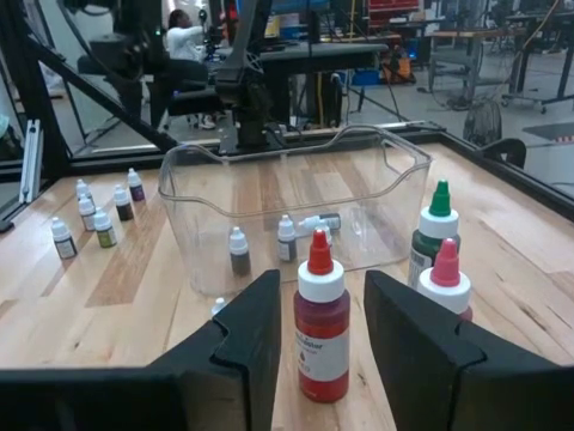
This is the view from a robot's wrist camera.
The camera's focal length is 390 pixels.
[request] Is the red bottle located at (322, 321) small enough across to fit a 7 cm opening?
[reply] yes
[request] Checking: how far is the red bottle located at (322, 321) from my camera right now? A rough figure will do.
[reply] 22 cm
